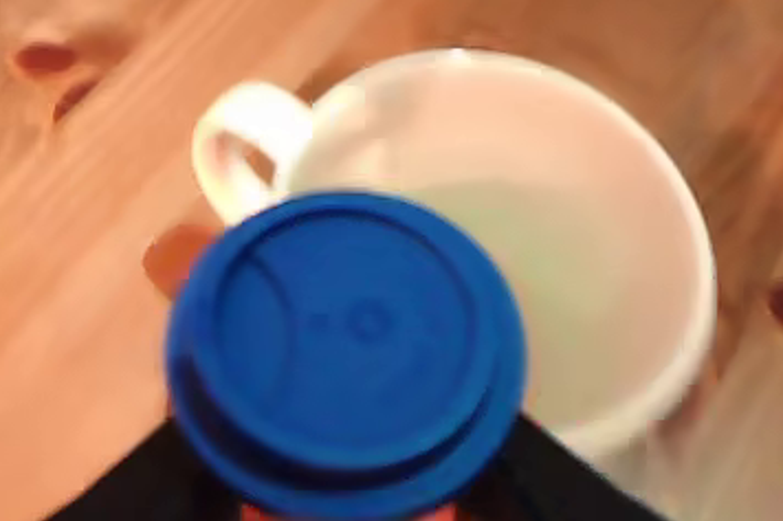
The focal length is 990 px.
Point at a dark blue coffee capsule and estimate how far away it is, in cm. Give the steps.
Location: (346, 346)
Endpoints: (166, 358), (524, 358)
Size in pixels = 524 − 166 = 358 px
True size ≈ 3.4 cm
Depth = focal length × true size ÷ size in pixels = 990 × 3.4 ÷ 358 = 9.4 cm
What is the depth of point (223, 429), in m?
0.090
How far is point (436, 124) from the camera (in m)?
0.209
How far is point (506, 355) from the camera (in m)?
0.094
